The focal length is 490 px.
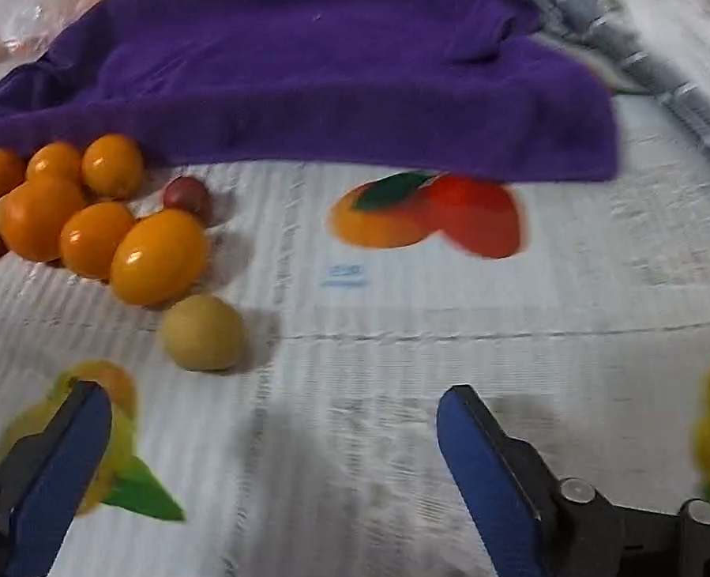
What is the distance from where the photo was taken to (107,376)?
0.160 metres

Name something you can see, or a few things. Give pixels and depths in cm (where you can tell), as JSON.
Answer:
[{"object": "small dark red fruit", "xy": [186, 194], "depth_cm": 19.3}, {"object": "small yellow-green fruit", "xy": [202, 333], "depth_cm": 15.0}, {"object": "purple towel", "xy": [303, 70]}]

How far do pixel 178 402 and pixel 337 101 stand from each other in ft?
0.474

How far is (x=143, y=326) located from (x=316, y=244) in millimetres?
76

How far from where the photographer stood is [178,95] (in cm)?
20.9

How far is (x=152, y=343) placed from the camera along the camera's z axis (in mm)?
169

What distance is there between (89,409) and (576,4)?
376 millimetres

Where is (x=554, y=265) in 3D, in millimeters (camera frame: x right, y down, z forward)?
(81, -8, 185)

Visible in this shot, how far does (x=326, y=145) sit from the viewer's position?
221mm

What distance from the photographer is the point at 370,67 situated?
0.275 metres

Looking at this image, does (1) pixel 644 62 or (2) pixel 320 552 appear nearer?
(2) pixel 320 552

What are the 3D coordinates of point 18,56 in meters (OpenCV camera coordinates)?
(-0.327, -0.232, 0.358)

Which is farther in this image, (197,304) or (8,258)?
(8,258)

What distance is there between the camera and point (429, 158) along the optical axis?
0.217m

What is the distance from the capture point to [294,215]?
207 mm

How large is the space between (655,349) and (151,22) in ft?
1.377

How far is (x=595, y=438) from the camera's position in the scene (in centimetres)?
14.1

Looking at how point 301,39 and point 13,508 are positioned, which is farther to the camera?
point 301,39
